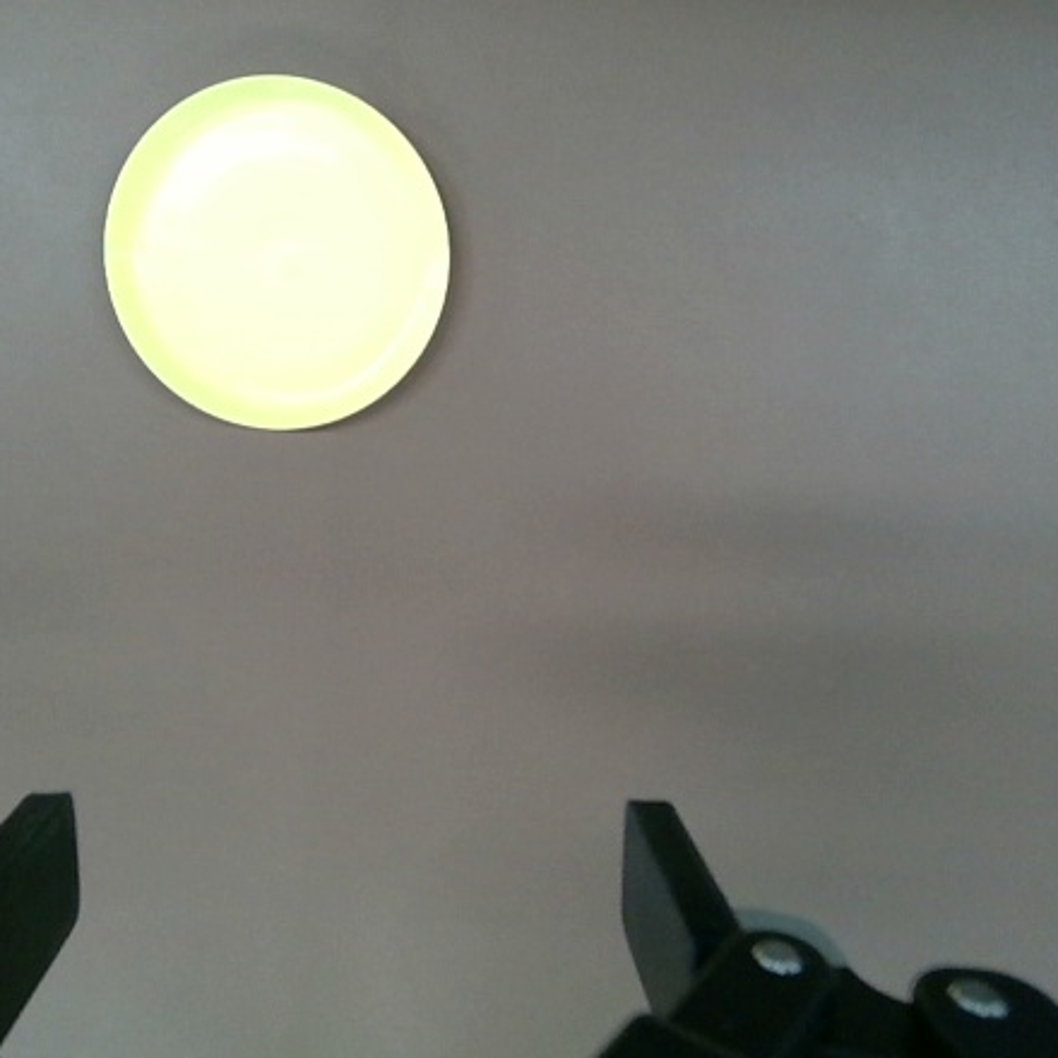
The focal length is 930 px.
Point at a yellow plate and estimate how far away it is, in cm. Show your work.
Location: (275, 217)
Endpoints: (257, 427), (296, 78)
Apparent size = sqrt((296 - 257)^2 + (427 - 78)^2) = 351 px
True size ≈ 18.6 cm
Depth = focal length * true size / apparent size = 930 * 18.6 / 351 = 49.3 cm
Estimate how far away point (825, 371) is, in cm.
52.4
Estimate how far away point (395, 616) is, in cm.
55.4
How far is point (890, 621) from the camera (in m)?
0.550
